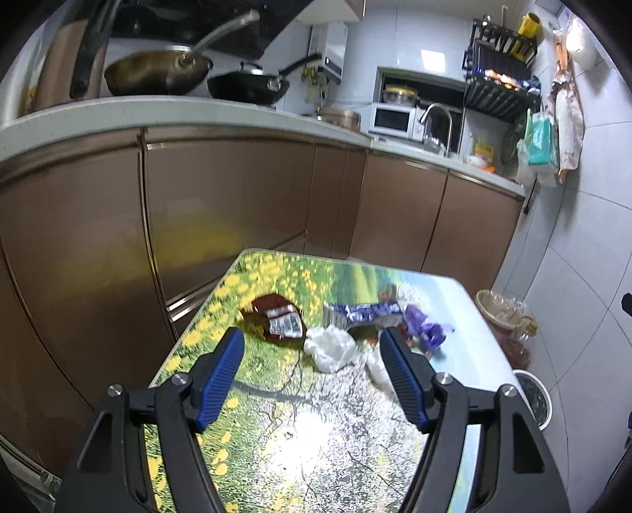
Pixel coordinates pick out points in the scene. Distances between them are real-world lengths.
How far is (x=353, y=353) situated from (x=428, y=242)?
43.06 inches

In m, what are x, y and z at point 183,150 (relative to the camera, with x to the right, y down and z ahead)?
(-0.219, -0.198, 0.339)

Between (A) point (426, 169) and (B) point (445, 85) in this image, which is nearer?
(A) point (426, 169)

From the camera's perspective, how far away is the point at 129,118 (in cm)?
22.0

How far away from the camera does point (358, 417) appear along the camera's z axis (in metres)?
0.250

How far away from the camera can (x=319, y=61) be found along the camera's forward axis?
3.881 ft

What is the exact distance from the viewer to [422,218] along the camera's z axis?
1189 mm

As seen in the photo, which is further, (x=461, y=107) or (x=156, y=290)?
(x=461, y=107)

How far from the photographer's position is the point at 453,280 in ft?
1.903

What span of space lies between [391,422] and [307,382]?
0.123 metres

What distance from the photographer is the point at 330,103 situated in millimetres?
1626

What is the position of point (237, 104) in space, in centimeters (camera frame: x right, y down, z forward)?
(-14.6, -31.5, 38.2)

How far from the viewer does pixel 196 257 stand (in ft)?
1.507

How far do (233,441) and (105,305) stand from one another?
11.66 inches

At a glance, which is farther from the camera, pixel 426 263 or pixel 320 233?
pixel 426 263

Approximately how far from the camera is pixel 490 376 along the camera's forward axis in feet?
0.990

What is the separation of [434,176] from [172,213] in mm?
1180
